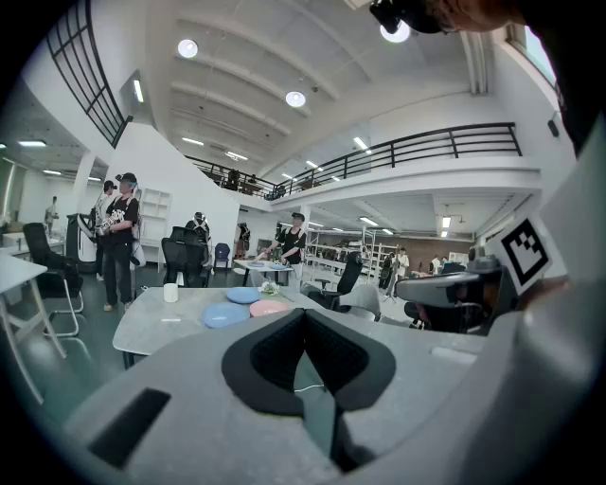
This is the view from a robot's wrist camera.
pixel x=276, y=165 depth from viewpoint - 592 cm
pixel x=190, y=255 depth - 138 cm
depth reading for pixel x=276, y=214 - 712 cm
far object pixel x=288, y=272 vs pixel x=206, y=166 - pixel x=206, y=166
pixel x=323, y=197 range from camera - 388 cm
pixel x=325, y=170 depth value - 408 cm
